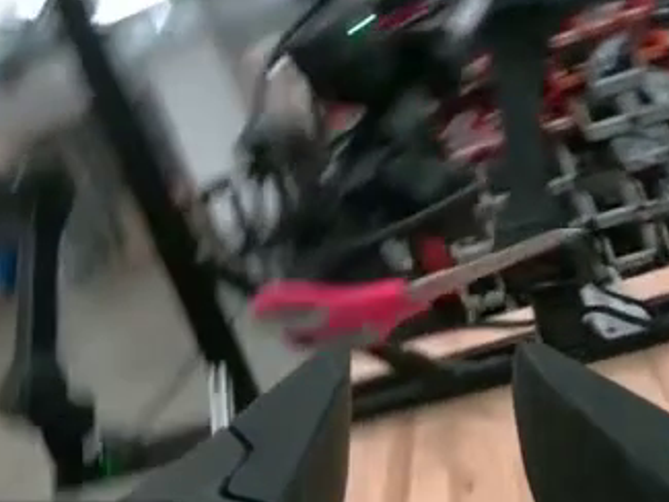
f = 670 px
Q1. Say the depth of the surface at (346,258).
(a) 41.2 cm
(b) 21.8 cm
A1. (a)

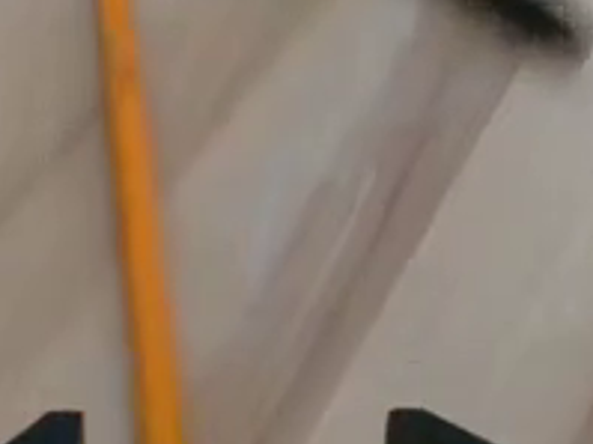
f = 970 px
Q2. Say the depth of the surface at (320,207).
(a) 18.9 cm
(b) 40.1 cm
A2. (a)

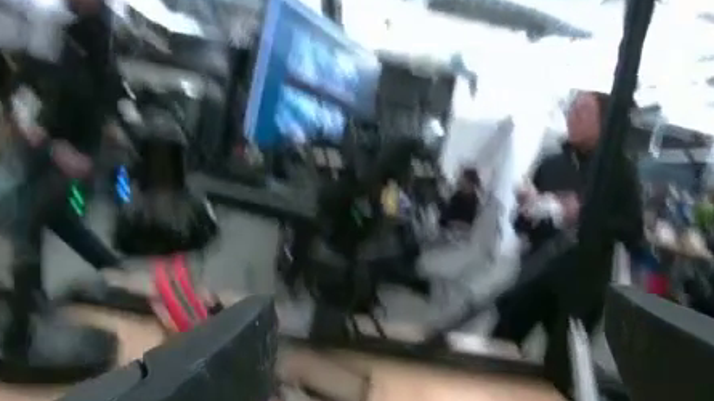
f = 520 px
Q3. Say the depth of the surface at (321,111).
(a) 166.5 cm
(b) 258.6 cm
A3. (a)

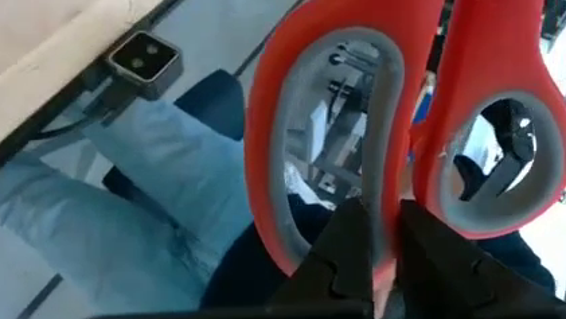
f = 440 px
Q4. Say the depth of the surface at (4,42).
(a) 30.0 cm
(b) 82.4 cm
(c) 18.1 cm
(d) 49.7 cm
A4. (a)

